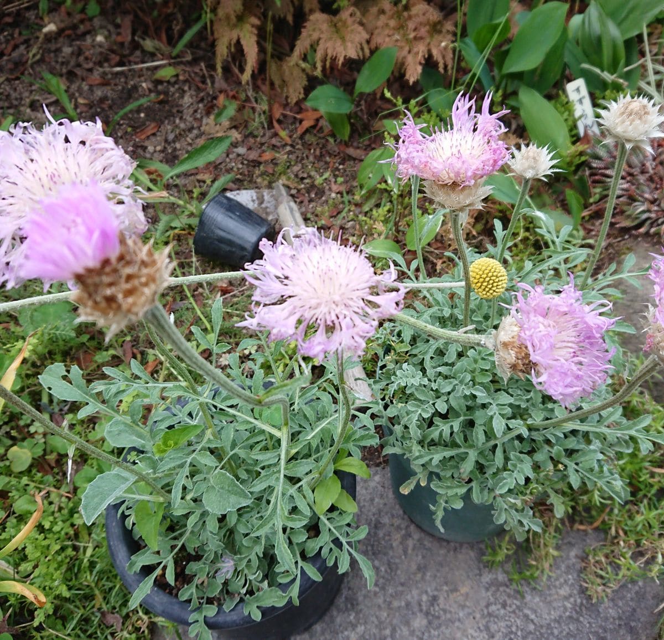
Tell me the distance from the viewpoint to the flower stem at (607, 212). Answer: about 0.435 m
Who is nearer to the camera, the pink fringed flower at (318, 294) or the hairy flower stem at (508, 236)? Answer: the pink fringed flower
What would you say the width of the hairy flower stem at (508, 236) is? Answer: about 0.005 m
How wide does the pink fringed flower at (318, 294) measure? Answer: about 0.066 m
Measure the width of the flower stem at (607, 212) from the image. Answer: about 0.004 m
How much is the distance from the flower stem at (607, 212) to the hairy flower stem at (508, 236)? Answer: about 0.057 m
